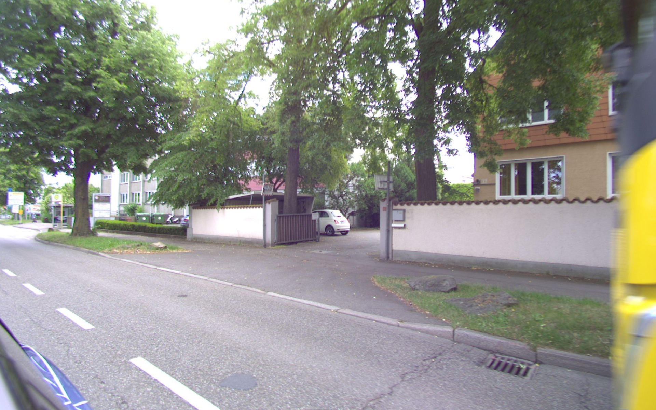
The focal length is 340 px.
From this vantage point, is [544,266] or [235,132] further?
[235,132]

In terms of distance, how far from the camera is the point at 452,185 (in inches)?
434

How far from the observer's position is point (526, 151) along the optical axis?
16299 mm

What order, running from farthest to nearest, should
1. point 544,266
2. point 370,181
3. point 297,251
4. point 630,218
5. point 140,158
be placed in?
1. point 370,181
2. point 140,158
3. point 297,251
4. point 544,266
5. point 630,218

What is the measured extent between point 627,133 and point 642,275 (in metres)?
10.1

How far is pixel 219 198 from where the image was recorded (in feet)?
54.3

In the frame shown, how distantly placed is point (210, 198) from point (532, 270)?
13797 millimetres

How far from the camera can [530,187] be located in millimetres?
16290

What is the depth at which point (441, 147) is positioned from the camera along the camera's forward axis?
26.1 ft

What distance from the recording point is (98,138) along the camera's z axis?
58.8ft

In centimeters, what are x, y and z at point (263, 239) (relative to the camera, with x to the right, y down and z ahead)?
(-246, 143, 1416)

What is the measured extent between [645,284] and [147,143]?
21207 mm

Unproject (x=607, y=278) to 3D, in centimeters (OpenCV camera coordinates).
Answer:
(601, 154, 721)

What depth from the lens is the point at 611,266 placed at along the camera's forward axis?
7.20m

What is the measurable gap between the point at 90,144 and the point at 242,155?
7.63m

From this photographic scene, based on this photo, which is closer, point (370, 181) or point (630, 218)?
point (630, 218)

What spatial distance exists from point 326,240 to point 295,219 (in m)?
2.62

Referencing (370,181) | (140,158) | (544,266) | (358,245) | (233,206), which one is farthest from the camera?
(370,181)

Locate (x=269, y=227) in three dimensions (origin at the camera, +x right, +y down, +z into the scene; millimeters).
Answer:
(-2213, 936, 14188)

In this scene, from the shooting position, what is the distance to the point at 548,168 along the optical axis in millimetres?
18953

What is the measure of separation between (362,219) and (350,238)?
12.5 metres

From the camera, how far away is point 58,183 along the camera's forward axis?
60.9 m

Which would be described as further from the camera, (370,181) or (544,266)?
(370,181)
